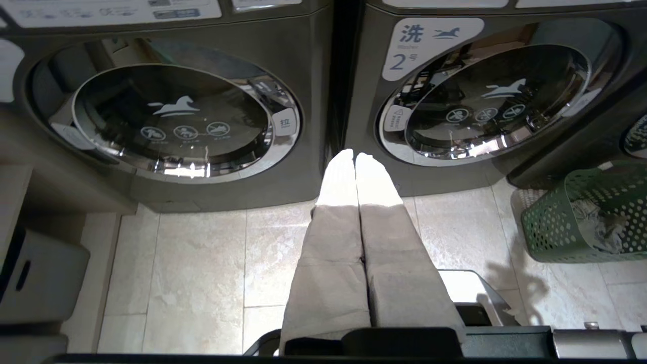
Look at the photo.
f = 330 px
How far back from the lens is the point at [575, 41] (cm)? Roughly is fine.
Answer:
~63 cm
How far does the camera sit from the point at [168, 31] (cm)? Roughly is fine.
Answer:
~51 cm
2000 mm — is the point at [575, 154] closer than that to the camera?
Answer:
yes
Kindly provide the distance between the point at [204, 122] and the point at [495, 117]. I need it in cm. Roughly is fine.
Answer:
~73 cm
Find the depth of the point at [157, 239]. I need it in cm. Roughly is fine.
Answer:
~126 cm
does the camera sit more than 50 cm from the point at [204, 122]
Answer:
yes
